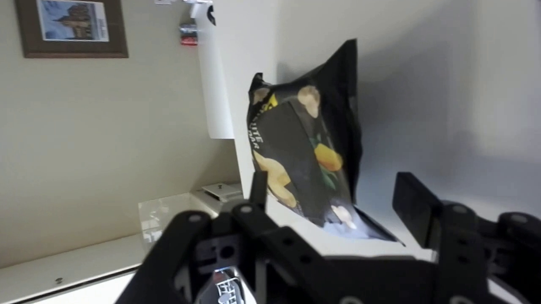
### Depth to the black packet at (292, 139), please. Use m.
approximately 0.215 m

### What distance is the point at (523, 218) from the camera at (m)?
approximately 0.111 m

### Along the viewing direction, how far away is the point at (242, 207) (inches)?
approximately 4.7 in

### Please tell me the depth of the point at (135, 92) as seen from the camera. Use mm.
approximately 2134 mm

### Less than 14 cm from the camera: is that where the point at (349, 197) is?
no

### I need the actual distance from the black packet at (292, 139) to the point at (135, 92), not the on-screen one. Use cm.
approximately 218.4 cm

